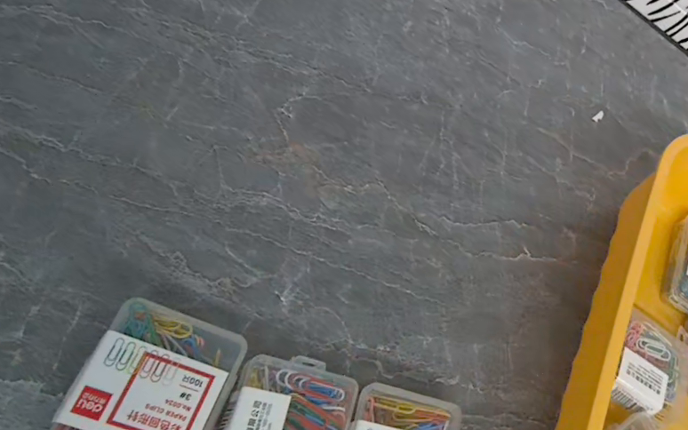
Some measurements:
I want to know how far point (386, 5) is from the camera.
A. 167.6 cm
B. 337.3 cm
C. 83.3 cm
D. 41.4 cm
Answer: D
camera to point (58, 396) longer than camera to point (285, 51)?
A. No
B. Yes
Answer: A
Give the depth of point (625, 314) relative to the camera.
A. 14.5 cm
B. 28.5 cm
C. 56.1 cm
Answer: B
How far is it from point (58, 396) over to point (642, 395)?
A. 28.5 cm
B. 17.9 cm
Answer: A
Ranking point (510, 84) and point (440, 257) by distance from the camera, which comes out farther?
A. point (440, 257)
B. point (510, 84)
Answer: B
